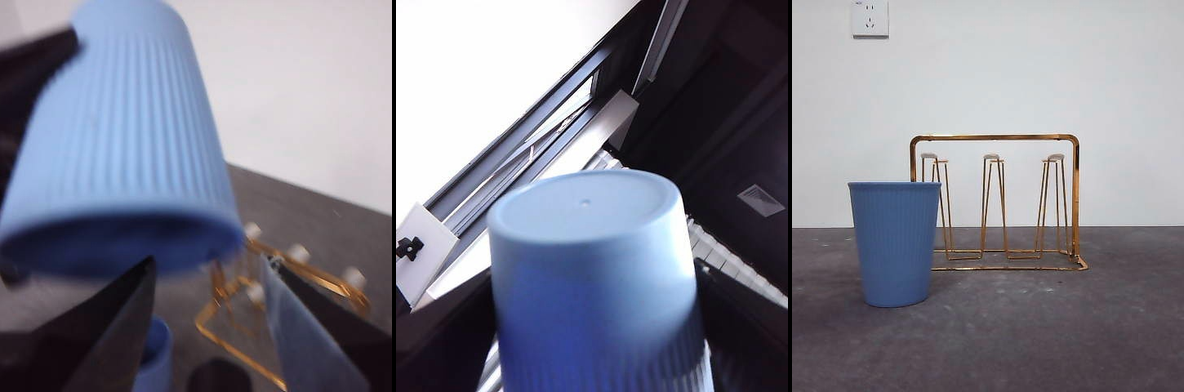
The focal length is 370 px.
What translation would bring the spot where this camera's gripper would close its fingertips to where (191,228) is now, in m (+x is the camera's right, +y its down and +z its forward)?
(-0.008, -0.013, 0.010)

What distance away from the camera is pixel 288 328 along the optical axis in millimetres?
104

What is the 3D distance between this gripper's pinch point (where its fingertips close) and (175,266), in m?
0.024

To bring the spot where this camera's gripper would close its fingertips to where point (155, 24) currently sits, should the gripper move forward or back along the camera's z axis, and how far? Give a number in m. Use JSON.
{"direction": "forward", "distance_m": 0.019}

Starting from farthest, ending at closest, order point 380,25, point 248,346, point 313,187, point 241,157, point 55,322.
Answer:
point 241,157 > point 313,187 > point 380,25 > point 248,346 > point 55,322

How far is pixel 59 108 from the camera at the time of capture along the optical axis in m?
0.121

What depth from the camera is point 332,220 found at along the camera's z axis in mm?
770

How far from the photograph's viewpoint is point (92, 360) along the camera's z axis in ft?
0.255

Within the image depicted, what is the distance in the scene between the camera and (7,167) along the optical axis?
159 mm

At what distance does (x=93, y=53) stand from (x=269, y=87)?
0.735 m

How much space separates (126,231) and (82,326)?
0.217 ft

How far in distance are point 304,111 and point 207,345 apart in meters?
0.518

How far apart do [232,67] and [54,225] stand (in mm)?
798

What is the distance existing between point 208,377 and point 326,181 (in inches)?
20.30

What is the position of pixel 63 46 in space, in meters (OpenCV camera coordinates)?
(-0.048, -0.055, 0.138)

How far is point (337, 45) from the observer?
67.6 centimetres

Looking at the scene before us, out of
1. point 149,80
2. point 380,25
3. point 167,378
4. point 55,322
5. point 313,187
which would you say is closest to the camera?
point 55,322

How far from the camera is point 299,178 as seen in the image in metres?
0.885

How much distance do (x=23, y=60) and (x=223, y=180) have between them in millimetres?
87

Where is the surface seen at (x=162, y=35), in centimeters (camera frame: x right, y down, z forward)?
(-1.3, -6.5, 14.9)

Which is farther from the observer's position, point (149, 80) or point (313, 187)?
point (313, 187)

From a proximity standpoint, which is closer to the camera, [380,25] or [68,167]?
[68,167]

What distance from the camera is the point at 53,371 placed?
62 millimetres

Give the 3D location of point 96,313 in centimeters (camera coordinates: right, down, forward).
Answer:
(-2.4, 2.8, 9.0)

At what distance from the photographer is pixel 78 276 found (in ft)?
0.482

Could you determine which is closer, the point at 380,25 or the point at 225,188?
the point at 225,188

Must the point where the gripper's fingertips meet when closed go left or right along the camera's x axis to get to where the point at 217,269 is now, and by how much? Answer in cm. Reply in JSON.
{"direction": "right", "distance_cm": 2.7}
